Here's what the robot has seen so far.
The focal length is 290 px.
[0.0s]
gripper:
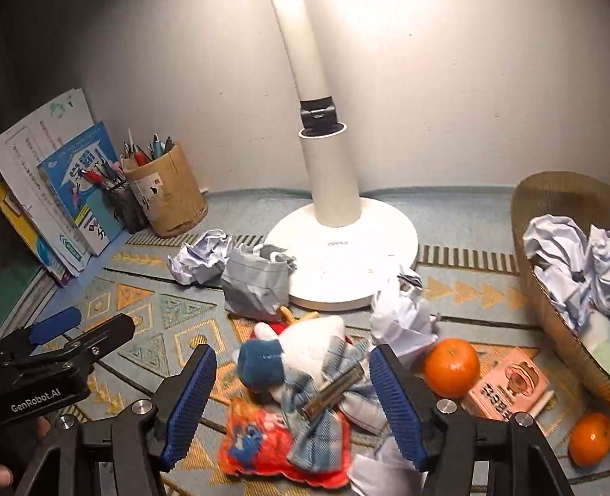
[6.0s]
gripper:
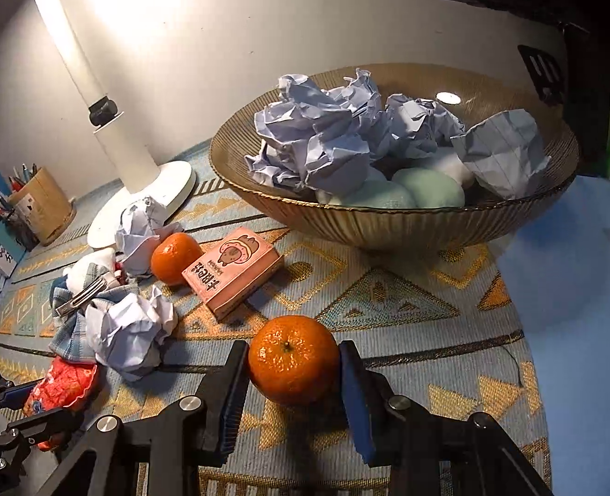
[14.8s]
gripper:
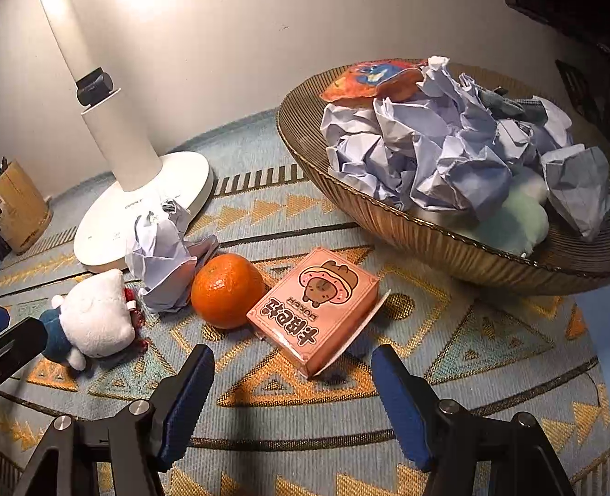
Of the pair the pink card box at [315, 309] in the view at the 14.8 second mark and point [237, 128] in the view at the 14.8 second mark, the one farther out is point [237, 128] in the view at the 14.8 second mark.
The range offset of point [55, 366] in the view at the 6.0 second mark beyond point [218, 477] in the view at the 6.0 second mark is 3.8 centimeters.
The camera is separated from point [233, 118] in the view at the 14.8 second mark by 28.8 centimeters.
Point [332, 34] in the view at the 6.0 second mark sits 25.4 centimeters from the camera.
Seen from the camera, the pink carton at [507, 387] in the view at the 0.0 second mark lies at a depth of 13.3 centimeters.
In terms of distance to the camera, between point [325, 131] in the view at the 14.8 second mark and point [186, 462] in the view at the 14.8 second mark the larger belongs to point [325, 131] in the view at the 14.8 second mark.
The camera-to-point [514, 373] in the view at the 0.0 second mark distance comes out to 13.8 centimeters.
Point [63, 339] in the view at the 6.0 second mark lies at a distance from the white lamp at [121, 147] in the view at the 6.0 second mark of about 23.0 centimeters.
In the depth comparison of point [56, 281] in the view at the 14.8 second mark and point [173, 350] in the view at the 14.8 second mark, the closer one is point [173, 350] in the view at the 14.8 second mark.
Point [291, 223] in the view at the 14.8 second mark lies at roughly 19.8 centimeters from the camera.
